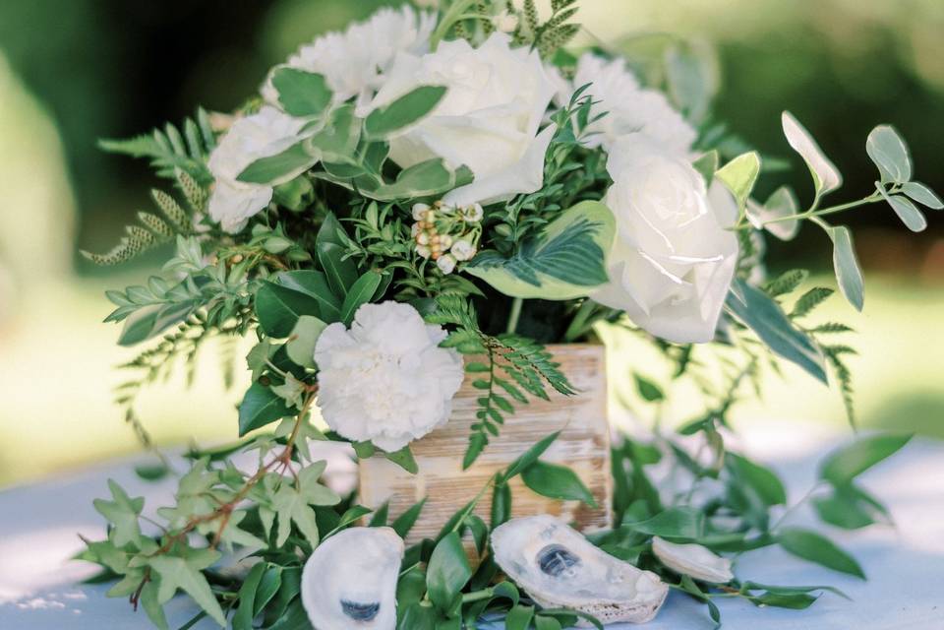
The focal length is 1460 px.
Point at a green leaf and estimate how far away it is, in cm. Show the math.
Location: (554, 258)
Opposite edges: (489, 283), (615, 228)
Apparent size = sqrt((615 - 489)^2 + (283 - 228)^2) = 137 px
Actual size ≈ 6.3 cm
Depth = focal length * actual size / apparent size = 1460 * 6.3 / 137 = 67.1 cm
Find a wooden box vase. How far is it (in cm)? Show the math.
Location: (505, 450)
Opposite edges: (362, 503), (606, 416)
Apparent size = sqrt((606 - 362)^2 + (503 - 416)^2) = 259 px
Actual size ≈ 13.2 cm
Depth = focal length * actual size / apparent size = 1460 * 13.2 / 259 = 74.4 cm
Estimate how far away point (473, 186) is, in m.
0.685
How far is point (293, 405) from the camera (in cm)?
70.0
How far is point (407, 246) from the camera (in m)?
0.696
